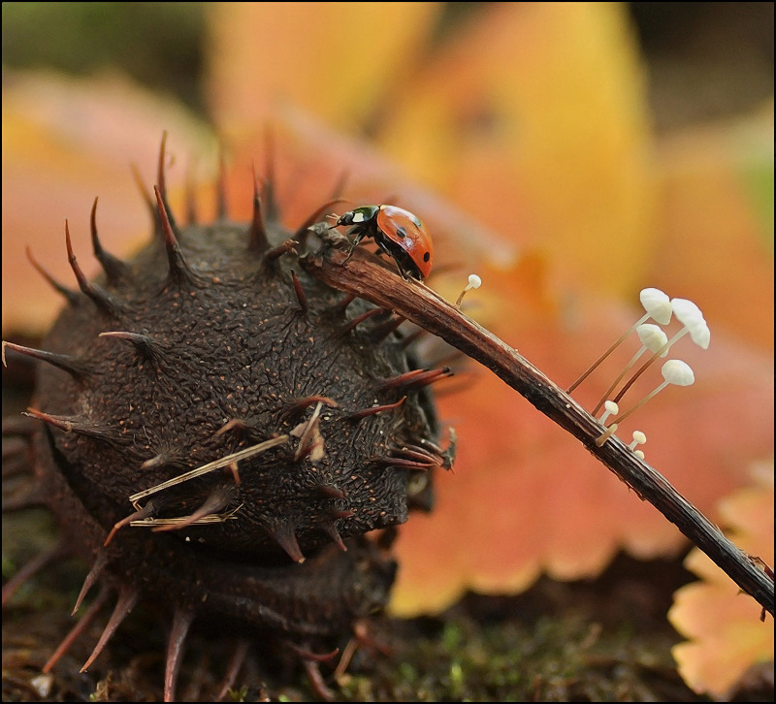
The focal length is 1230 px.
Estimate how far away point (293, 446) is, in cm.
9.1
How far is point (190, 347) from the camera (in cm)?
9.3
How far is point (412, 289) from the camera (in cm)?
9.3
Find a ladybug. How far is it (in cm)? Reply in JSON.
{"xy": [393, 236], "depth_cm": 9.2}
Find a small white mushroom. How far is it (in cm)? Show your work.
Pixel: (653, 311)
Edges: (568, 393), (665, 295)
Size in pixels = sqrt((665 - 568)**2 + (393 - 295)**2) = 138 px
True size ~ 1.0 cm
Distance from the camera = focal length * true size / size in pixels = 1230 * 1.0 / 138 = 8.9 cm
